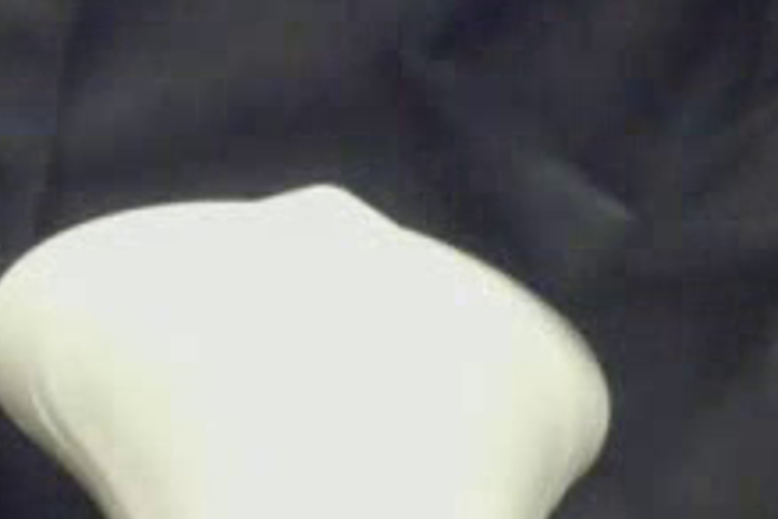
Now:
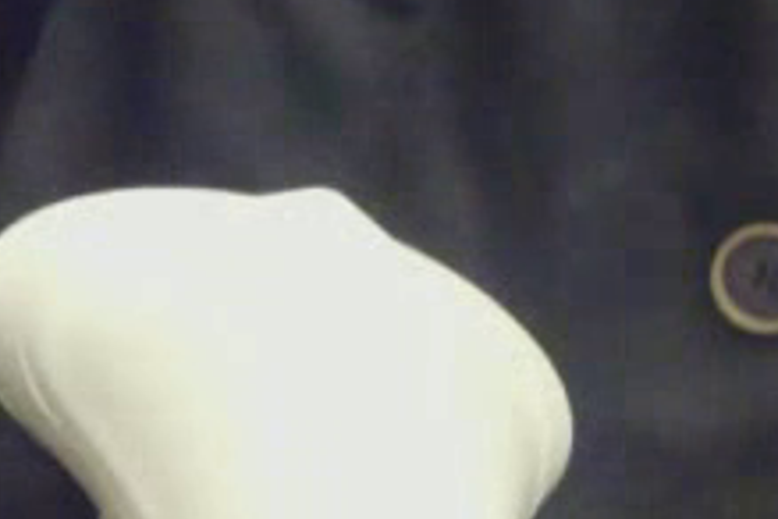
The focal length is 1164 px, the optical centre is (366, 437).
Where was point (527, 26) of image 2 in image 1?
out of view
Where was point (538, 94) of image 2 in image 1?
out of view
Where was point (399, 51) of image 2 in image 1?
out of view
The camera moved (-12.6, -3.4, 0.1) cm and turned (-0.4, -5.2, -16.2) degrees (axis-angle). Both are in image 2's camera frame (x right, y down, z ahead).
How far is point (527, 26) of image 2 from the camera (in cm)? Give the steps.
Same point in image 1: out of view, so can't triangulate
Depth by eye ≈ 21.4 cm
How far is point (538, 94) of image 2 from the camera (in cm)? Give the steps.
Same point in image 1: out of view, so can't triangulate
Depth by eye ≈ 21.6 cm
